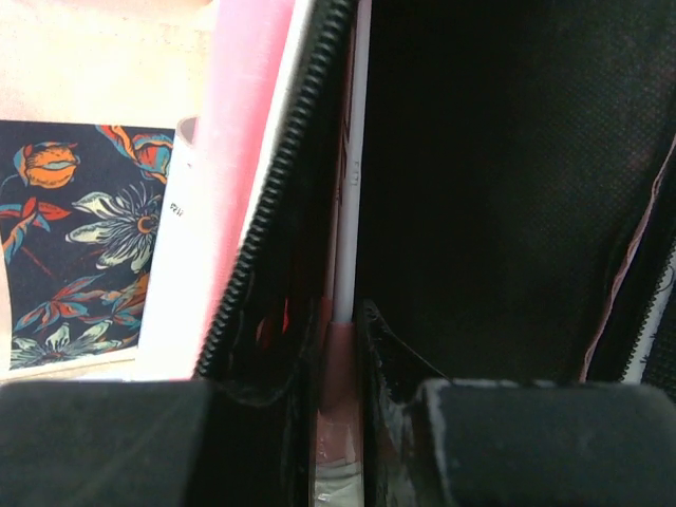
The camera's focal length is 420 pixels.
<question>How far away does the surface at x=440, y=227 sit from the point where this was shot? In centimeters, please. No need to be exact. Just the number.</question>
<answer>16</answer>
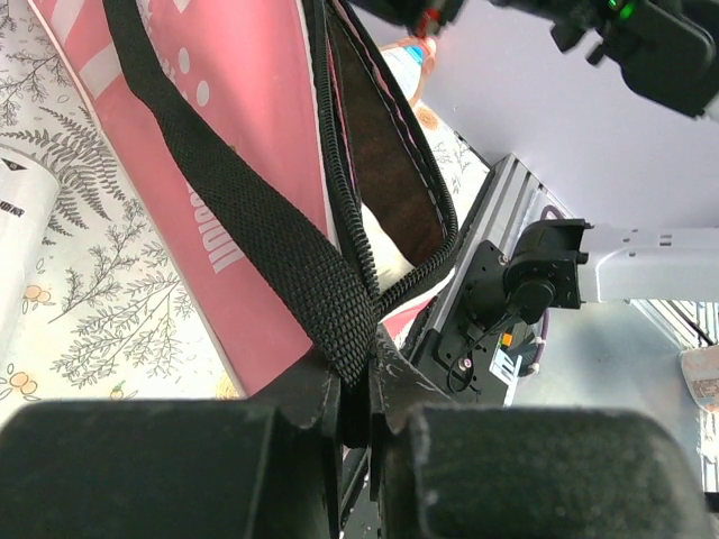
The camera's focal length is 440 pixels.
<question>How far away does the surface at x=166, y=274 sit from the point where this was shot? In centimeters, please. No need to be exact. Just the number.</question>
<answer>36</answer>
